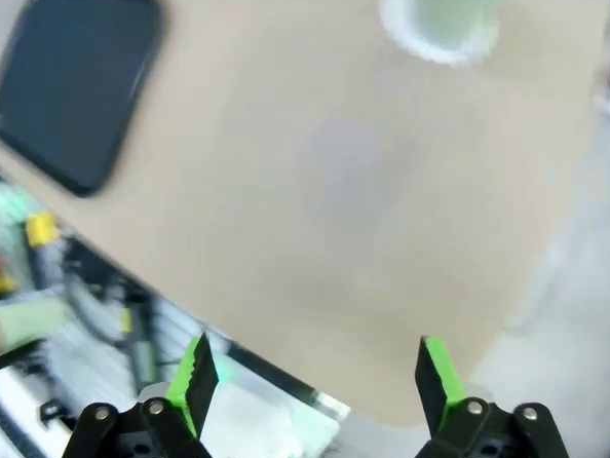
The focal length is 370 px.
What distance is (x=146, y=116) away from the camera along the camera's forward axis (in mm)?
369

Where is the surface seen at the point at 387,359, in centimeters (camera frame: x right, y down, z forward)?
(8.0, 12.5, 33.7)

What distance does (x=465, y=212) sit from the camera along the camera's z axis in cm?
30.7

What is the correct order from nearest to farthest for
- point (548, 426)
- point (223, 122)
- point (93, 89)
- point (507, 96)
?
1. point (548, 426)
2. point (507, 96)
3. point (223, 122)
4. point (93, 89)

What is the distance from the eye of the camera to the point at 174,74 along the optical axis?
35.6cm

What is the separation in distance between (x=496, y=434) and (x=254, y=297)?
0.986 feet

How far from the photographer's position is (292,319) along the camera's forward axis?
0.356 metres

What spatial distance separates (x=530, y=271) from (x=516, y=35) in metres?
0.222

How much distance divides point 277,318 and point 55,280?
21.62 inches

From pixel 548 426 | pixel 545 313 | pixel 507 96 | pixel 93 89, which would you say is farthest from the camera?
pixel 545 313

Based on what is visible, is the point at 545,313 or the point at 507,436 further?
the point at 545,313

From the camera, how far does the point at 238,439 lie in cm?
43.8

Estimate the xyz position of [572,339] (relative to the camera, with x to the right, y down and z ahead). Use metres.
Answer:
(0.945, 0.378, 1.033)

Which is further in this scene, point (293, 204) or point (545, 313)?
point (545, 313)

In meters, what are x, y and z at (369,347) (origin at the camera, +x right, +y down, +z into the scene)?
(0.061, 0.113, 0.340)

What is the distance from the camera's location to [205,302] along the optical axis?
377 mm

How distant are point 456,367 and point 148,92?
16.80 inches

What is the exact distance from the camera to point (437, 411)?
9.9 centimetres

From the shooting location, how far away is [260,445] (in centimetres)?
44.9

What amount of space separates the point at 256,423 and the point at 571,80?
1.845 feet

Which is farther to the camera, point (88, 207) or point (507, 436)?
point (88, 207)

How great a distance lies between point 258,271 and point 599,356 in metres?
1.354

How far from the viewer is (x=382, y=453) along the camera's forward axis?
4.072 feet
